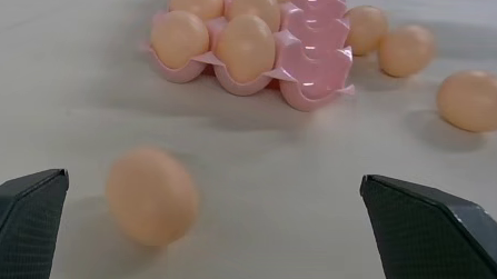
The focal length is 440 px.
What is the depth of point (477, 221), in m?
0.071
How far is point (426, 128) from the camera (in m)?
0.270
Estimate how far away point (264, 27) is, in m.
0.253
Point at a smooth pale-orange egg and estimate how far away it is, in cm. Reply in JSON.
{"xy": [477, 101], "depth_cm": 25.2}
